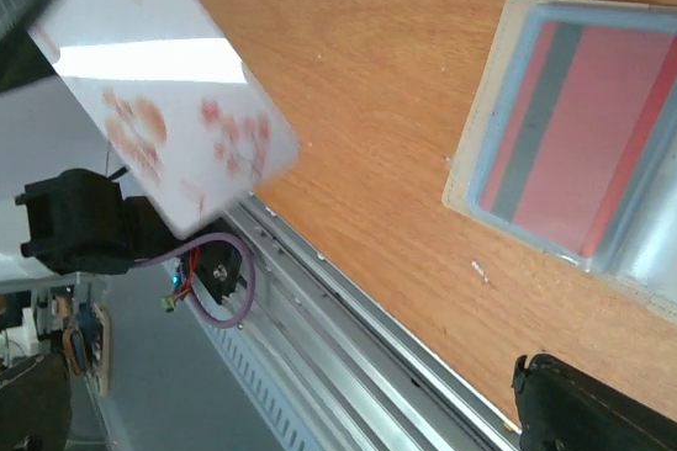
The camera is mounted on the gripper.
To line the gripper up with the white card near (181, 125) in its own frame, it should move 0.03 metres to the left and 0.04 metres up.
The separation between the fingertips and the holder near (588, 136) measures 0.16 metres.
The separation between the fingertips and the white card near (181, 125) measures 0.06 metres.
